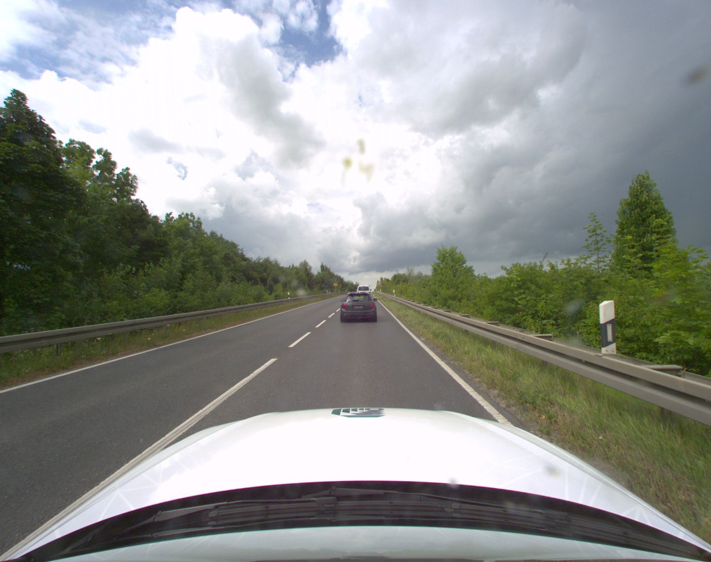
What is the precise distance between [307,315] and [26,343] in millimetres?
13853

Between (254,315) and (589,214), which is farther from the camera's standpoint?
(254,315)

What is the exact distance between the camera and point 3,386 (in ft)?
17.0

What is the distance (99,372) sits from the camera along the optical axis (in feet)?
20.2

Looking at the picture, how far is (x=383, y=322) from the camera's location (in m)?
14.6

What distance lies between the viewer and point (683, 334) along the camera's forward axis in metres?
4.67

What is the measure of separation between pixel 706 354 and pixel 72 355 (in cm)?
1167

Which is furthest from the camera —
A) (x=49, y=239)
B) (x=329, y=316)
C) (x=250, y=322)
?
(x=329, y=316)

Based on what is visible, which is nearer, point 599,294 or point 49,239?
point 599,294

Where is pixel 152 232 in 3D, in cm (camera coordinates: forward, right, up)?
(2027, -1295, 302)

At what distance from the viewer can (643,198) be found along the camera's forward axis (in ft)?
34.2

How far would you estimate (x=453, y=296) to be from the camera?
17.7 m

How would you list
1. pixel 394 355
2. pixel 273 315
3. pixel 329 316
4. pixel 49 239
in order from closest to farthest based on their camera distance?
pixel 394 355, pixel 49 239, pixel 329 316, pixel 273 315

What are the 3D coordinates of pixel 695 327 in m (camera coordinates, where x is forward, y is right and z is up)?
(4.66, 4.95, -0.67)

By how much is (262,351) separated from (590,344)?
7.09 m

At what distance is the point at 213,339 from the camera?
1043cm

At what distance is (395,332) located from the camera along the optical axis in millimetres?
11202

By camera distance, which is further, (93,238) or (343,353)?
(93,238)

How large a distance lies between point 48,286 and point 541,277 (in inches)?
524

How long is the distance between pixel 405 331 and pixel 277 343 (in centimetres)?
459

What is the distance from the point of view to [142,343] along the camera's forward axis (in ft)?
28.1

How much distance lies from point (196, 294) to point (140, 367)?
11.4 meters

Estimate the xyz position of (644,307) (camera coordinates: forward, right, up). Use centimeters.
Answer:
(584, 526, -49)
